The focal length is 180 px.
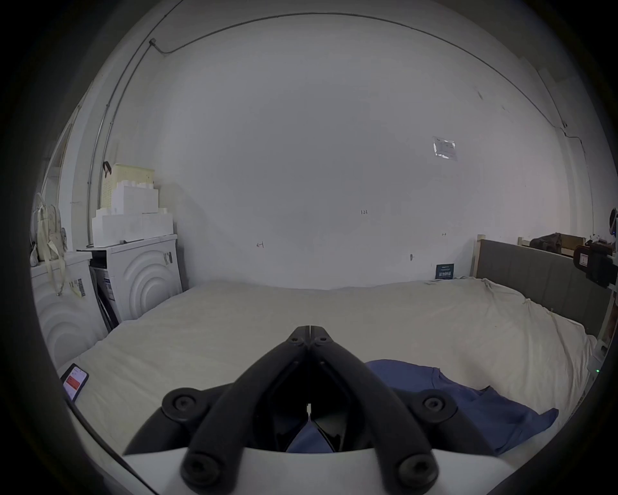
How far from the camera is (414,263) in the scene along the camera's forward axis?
1090mm

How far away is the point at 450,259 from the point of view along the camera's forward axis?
1.072m

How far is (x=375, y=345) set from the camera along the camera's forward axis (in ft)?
1.698

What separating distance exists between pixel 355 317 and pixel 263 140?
44.85 inches

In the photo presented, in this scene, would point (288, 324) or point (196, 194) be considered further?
point (196, 194)

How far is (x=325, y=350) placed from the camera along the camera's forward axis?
79 millimetres

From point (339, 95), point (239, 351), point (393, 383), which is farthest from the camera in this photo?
point (339, 95)

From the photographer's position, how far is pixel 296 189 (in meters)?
1.064

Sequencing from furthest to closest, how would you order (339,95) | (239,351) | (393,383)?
(339,95) → (239,351) → (393,383)

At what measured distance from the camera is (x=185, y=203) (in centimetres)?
111.2

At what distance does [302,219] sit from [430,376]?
3.220 ft

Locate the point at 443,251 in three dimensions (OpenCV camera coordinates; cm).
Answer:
(94.2, 2.7, 106.8)

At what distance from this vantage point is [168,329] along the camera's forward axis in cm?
52.3

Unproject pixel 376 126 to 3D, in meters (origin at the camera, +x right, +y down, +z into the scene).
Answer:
(0.439, -0.792, 0.973)

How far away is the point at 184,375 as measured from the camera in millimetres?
342

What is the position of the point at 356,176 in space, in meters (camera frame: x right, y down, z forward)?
(0.283, -0.433, 1.034)

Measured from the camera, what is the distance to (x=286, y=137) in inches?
39.93

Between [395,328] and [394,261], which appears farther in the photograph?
[394,261]

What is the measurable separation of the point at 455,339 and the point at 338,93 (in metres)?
1.494

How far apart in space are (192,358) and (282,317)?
396 millimetres

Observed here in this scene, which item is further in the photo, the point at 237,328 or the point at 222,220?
the point at 222,220

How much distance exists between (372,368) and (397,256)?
83.4 centimetres

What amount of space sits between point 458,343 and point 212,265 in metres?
1.416
